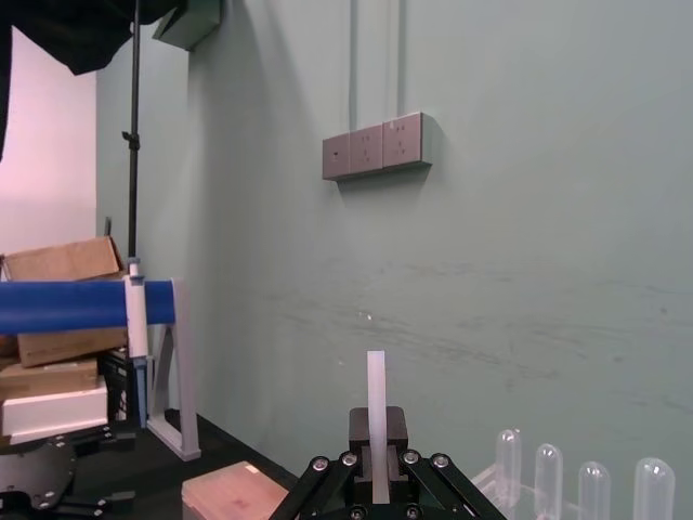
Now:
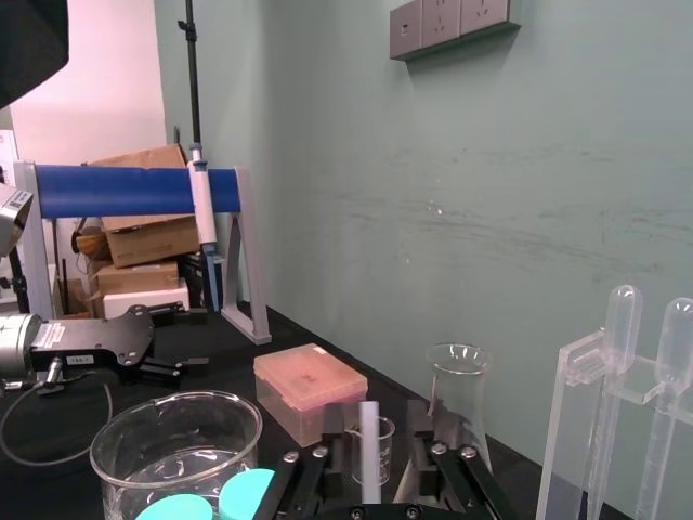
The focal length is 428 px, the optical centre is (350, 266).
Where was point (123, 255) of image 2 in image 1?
[35, 352]
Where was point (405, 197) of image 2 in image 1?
[337, 302]
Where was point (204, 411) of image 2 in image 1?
out of view
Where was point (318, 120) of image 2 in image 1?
[255, 225]
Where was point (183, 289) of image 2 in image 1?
[101, 389]
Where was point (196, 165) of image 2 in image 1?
[133, 279]
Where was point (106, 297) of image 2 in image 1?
[7, 402]
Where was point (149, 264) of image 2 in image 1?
[64, 363]
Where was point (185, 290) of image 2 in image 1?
[104, 391]
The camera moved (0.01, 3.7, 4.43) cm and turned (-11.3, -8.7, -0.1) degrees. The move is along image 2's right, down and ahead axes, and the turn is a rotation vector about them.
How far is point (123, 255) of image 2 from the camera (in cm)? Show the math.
Same point in image 1: (35, 352)
Lens distortion: small
Without the rotation = (35, 352) rotated by (11.3, 8.7, 0.1) degrees = (130, 262)
Shift in x = 130 − 123 = 7 px, too small to triangulate
Depth ≈ 175.5 cm
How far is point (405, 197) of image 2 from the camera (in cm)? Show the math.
Same point in image 1: (337, 302)
Lens distortion: small
Without the rotation = (337, 302) rotated by (11.3, 8.7, 0.1) degrees = (403, 217)
Shift in y = 217 − 197 = 20 px
Pixels from centre = 217 − 266 = -49 px
Depth = (focal length × move down − pixels from centre × move ahead) / shift = (428 × 3.7 − (-49) × 4.43) / 20 = (1583.6 − (-217.07)) / 20 = 1800.67 / 20 = 90.0 cm
